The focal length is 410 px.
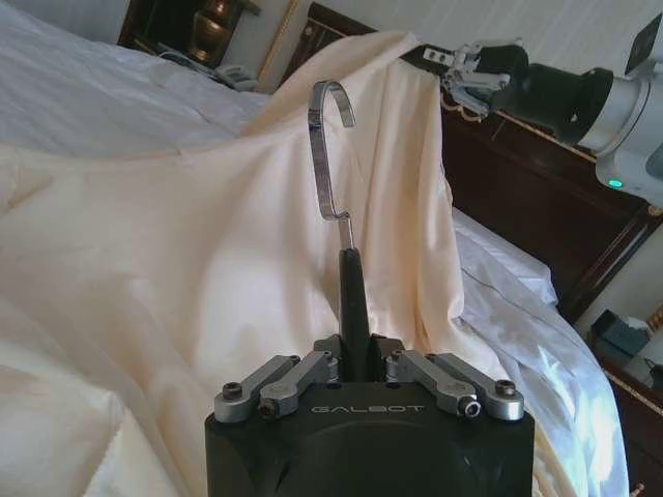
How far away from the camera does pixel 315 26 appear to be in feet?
7.19

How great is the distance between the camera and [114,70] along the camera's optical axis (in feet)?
3.76

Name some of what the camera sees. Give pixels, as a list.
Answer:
- lifted fabric (155, 259)

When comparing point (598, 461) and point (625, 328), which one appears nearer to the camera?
point (598, 461)

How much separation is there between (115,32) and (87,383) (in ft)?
12.64

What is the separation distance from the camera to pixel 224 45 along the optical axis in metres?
2.49

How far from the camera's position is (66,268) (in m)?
0.34

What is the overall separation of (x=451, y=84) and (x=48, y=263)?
39.2 cm

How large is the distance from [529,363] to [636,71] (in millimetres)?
498

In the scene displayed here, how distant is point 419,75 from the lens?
1.298 ft

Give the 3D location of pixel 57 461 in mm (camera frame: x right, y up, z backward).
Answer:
(-135, -101, -198)

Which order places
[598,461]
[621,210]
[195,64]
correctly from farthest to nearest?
[195,64], [621,210], [598,461]

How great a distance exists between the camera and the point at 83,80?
2.924 feet

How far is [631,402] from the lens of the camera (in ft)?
3.72

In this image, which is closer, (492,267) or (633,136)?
(633,136)

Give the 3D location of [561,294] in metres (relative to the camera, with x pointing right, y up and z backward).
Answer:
(0.934, -0.165, -1.662)

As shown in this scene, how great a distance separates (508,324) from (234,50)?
2509 millimetres

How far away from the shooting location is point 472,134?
1816 millimetres
